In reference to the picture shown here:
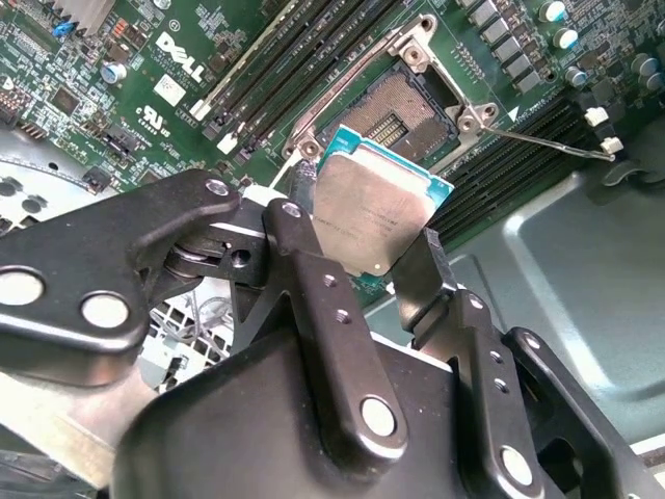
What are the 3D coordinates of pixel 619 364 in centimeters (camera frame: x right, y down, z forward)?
(11.3, 4.6, 16.0)

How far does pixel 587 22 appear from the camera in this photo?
7.53 inches

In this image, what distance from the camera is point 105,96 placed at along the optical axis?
0.216 meters

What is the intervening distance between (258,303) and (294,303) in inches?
0.86

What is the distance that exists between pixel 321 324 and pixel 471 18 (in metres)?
0.178

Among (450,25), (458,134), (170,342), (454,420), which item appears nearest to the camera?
(454,420)

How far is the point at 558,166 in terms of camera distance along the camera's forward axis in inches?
9.21

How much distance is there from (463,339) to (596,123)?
0.160 metres

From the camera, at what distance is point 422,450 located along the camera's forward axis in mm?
69

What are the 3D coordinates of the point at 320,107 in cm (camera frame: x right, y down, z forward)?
(-0.6, -7.2, 21.5)

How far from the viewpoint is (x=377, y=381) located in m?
0.068

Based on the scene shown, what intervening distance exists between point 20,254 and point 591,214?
0.793 ft

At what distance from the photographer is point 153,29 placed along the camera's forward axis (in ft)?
0.647

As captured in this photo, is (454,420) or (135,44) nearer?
(454,420)

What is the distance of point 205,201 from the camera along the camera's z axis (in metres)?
0.099

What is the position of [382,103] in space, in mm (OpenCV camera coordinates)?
(27, -74, 212)

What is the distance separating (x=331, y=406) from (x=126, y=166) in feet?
0.740

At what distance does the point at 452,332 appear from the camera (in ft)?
0.366

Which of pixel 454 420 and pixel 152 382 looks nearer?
pixel 454 420

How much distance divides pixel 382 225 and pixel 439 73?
0.100 metres

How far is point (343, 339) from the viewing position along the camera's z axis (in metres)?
0.073

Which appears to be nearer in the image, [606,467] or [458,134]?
[606,467]

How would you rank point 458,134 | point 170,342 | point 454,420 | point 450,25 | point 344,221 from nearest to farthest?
point 454,420 → point 344,221 → point 450,25 → point 458,134 → point 170,342
